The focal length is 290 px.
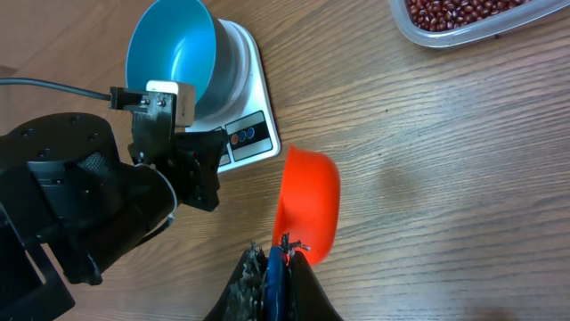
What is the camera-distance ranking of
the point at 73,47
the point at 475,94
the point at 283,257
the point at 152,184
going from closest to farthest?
1. the point at 283,257
2. the point at 152,184
3. the point at 475,94
4. the point at 73,47

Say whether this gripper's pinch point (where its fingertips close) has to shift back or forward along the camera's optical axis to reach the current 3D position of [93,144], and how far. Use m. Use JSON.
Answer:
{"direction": "forward", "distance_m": 0.089}

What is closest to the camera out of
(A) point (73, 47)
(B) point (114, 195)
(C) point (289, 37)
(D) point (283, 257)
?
(D) point (283, 257)

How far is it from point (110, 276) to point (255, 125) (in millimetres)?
463

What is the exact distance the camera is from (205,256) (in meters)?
0.460

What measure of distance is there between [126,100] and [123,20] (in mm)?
446

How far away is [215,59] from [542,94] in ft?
1.070

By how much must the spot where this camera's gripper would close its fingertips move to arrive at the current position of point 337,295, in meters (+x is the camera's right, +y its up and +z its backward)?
(0.068, -0.133, -0.260)

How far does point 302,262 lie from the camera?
0.081 meters

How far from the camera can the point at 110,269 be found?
1.918 ft

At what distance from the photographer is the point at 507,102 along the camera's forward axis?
277 millimetres

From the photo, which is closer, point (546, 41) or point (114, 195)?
point (114, 195)

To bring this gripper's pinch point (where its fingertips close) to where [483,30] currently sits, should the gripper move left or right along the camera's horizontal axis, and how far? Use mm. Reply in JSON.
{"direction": "right", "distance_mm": 162}

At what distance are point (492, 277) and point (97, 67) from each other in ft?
2.519

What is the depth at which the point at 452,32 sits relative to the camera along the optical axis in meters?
0.237

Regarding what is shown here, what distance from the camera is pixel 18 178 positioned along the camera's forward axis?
16.3cm

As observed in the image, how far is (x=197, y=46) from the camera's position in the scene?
421mm

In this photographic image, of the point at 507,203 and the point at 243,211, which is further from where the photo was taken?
the point at 243,211

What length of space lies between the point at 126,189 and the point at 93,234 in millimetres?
40

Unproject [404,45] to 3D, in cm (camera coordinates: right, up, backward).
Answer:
(13.8, 12.8, -32.4)

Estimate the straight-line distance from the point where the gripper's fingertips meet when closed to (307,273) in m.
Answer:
0.022

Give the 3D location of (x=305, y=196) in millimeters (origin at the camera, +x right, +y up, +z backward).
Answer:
(10, -17, -134)

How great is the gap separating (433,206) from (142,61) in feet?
1.382

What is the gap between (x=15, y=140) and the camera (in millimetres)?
173

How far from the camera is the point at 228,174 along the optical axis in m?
0.442

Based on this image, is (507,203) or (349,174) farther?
(349,174)

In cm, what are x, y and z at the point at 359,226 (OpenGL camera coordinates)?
(9.1, -8.0, -34.4)
